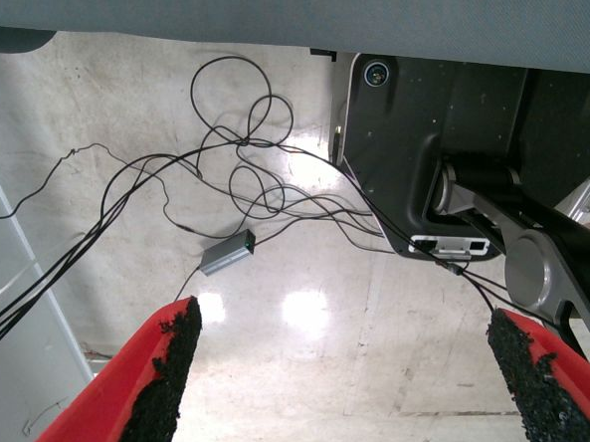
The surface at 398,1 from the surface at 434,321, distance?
Roughly 1.72 m in a straight line.

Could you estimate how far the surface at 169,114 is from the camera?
Roughly 1.15 m.

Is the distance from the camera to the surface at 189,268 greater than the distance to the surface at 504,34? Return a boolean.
True

